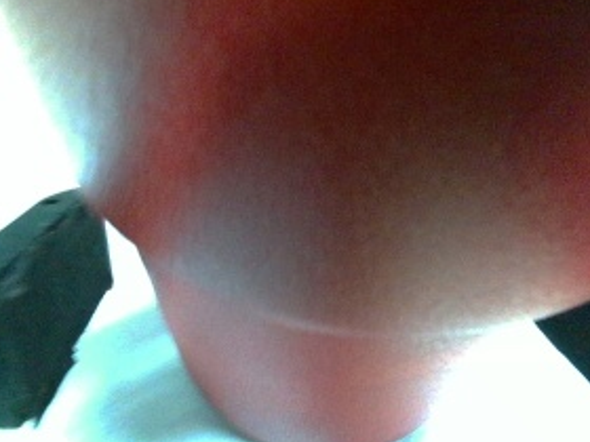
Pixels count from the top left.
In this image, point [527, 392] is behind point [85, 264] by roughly 4 centimetres.
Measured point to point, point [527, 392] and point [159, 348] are 10 centimetres apart.
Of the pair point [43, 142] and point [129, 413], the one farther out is point [43, 142].
